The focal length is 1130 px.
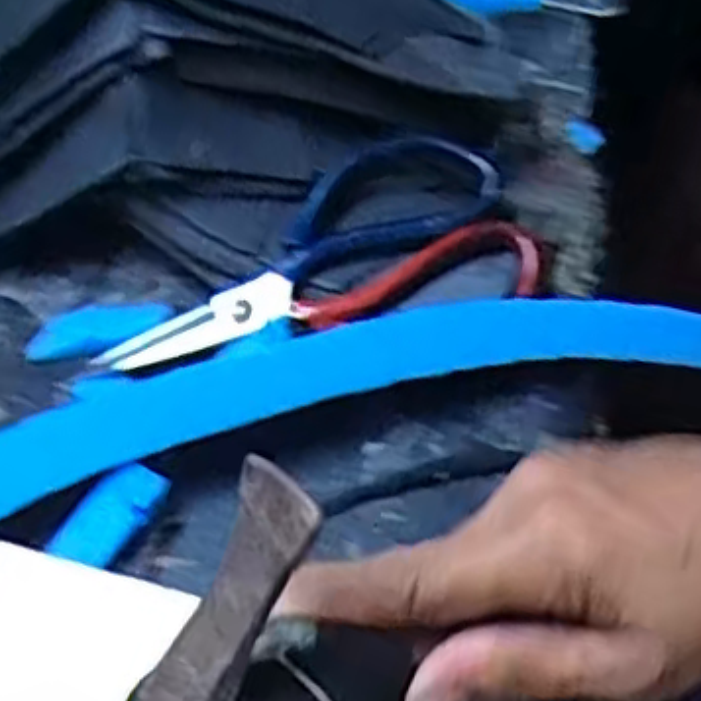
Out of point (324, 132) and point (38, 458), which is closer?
point (38, 458)

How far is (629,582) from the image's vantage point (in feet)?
0.920

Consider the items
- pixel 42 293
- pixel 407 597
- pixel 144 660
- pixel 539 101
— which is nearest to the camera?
pixel 407 597

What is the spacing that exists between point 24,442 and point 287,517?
0.611 feet

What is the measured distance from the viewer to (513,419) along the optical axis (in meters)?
0.436

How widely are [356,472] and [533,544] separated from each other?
144 millimetres

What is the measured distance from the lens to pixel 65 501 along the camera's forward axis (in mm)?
391

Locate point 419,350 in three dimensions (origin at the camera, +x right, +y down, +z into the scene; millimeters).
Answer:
(26, 0, 427)

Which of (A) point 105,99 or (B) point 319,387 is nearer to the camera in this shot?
(B) point 319,387

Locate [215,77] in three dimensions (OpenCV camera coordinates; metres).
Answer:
(-0.056, -0.113, 0.463)

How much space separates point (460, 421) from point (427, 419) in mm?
13

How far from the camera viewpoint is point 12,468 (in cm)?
39.8

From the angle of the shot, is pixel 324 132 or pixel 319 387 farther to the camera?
pixel 324 132

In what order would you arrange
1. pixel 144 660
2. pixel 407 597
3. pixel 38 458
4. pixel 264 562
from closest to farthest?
pixel 264 562 < pixel 407 597 < pixel 144 660 < pixel 38 458

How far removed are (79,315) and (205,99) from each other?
10.4cm

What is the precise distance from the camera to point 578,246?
50.9 cm

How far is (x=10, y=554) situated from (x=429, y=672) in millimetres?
159

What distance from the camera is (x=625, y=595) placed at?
0.280 m

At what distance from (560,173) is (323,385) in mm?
201

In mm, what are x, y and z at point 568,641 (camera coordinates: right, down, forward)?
(55, 72, 288)

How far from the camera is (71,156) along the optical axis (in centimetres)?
46.7

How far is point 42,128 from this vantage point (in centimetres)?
46.2

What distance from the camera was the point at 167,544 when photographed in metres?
0.401
